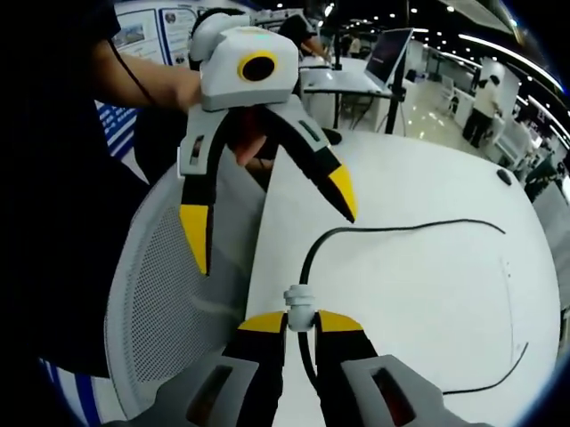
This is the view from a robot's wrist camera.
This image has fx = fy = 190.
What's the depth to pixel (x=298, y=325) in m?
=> 0.108
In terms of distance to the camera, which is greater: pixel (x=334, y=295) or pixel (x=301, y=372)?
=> pixel (x=334, y=295)
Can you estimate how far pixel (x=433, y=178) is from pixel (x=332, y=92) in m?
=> 0.370
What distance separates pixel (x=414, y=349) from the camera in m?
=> 0.192
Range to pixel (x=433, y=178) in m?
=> 0.397
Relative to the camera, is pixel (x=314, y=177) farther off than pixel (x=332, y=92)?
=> no
